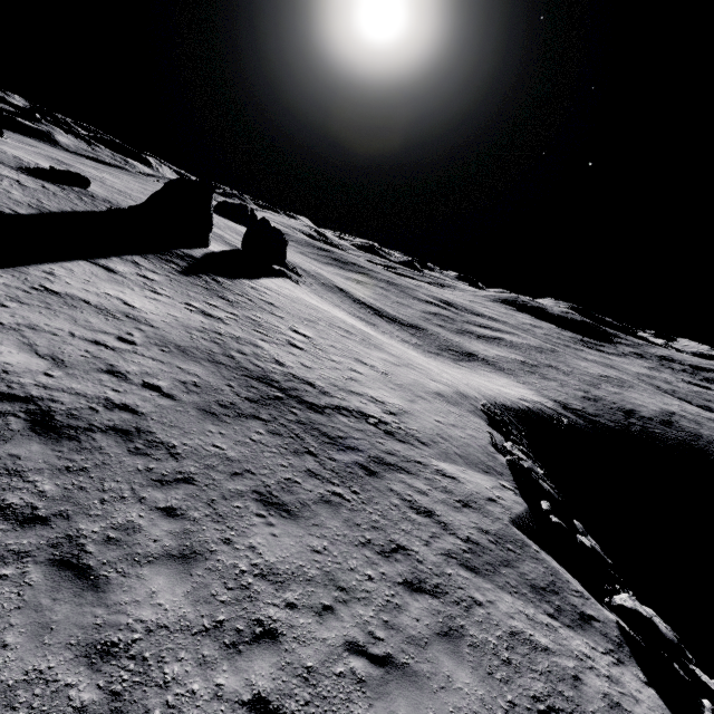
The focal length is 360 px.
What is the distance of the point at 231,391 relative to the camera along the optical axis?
13.5 m

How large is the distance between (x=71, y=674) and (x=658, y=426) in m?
89.1

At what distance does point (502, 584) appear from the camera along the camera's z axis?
9.90 metres

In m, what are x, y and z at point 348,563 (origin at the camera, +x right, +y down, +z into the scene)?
(-0.20, 4.94, 8.52)

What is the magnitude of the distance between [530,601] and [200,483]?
9405mm

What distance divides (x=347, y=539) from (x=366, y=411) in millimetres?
7736

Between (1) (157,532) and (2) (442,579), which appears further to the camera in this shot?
(2) (442,579)

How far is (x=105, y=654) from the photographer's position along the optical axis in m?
5.38

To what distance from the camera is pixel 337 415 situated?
15086 millimetres

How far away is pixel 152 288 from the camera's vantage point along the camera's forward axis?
20.2 m

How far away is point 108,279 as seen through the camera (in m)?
18.9

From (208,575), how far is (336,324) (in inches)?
1078

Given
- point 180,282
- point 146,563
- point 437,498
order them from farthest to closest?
point 180,282, point 437,498, point 146,563

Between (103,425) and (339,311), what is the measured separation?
43626 millimetres

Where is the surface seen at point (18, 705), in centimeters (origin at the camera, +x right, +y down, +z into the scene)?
(-436, 449, 460)

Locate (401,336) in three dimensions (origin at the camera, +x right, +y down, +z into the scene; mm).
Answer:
(8448, -3957, 68438)

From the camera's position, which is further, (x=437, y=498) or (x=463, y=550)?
(x=437, y=498)

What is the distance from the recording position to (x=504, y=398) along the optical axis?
148ft

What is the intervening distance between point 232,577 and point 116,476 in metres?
3.62

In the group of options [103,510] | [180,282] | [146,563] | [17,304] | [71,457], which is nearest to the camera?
[146,563]

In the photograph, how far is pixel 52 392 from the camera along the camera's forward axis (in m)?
9.81

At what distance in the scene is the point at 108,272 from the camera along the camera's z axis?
65.0 feet
